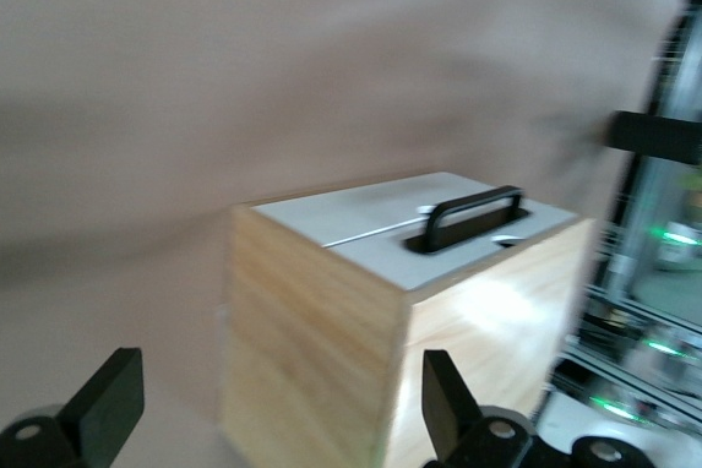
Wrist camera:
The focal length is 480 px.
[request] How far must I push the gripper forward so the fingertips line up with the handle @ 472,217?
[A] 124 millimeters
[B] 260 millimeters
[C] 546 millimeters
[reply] B
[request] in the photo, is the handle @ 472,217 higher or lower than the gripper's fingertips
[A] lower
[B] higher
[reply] B
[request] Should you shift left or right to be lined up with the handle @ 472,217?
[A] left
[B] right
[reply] B
